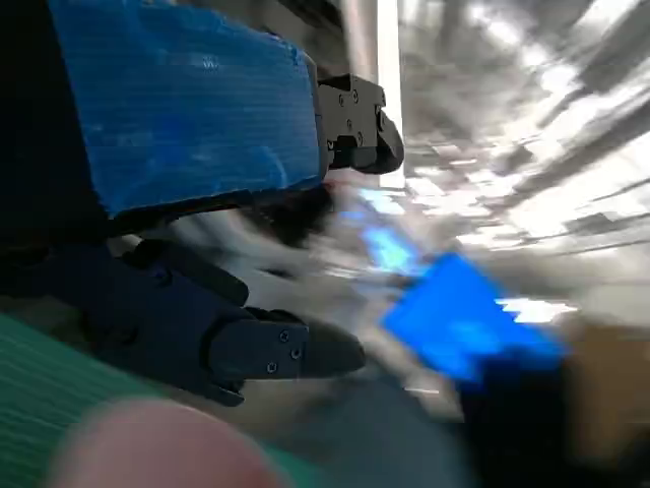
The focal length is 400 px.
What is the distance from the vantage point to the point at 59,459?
0.296m

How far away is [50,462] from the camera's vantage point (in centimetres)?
29.0

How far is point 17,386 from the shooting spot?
0.318m

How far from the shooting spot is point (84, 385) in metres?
0.369

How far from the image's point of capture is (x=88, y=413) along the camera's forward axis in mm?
349

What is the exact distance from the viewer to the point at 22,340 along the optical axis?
0.359 metres

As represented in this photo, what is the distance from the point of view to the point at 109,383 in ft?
1.296
